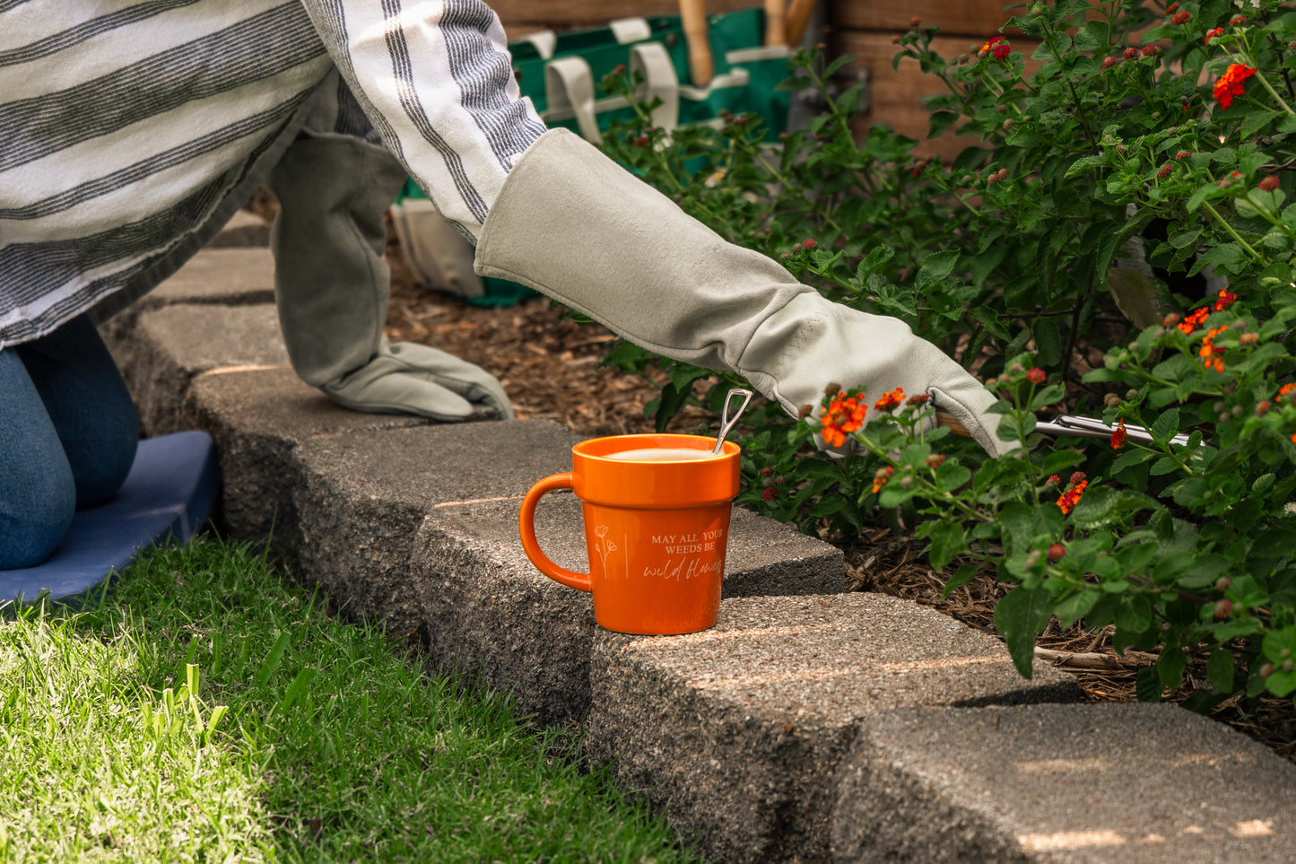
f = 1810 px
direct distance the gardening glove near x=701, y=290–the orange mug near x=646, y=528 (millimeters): 159
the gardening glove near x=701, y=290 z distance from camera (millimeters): 1098
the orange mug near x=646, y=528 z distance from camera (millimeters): 1033
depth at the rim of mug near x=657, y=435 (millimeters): 1091
